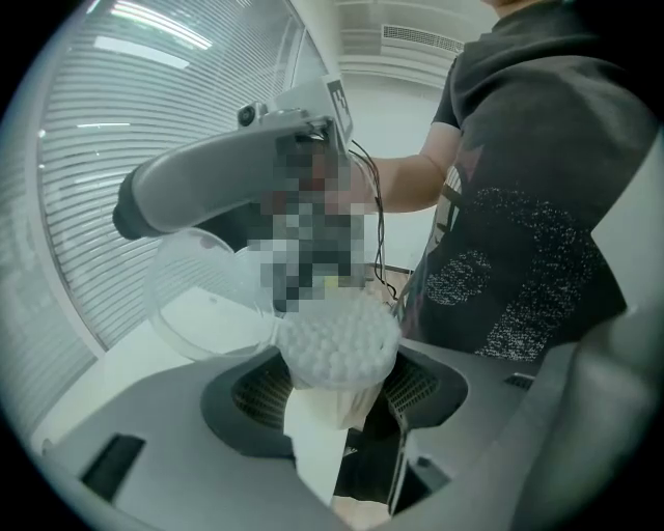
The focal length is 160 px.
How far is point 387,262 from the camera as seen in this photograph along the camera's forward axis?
2333 mm

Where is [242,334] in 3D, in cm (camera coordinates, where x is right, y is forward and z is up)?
(-22.3, 33.6, -17.1)

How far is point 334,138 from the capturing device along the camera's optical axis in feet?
0.302

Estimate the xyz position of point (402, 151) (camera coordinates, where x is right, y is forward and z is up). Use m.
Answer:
(0.896, 1.673, 1.473)

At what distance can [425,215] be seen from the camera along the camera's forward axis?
1928mm

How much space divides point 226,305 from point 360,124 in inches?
91.91

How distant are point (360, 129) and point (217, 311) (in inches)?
91.66

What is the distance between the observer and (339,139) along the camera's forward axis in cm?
9.6

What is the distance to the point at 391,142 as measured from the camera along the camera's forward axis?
5.377ft

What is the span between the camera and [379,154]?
5.620 ft

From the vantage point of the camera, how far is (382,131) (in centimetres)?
159.3

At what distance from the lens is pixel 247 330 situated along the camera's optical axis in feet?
1.147

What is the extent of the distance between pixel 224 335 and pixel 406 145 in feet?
8.156
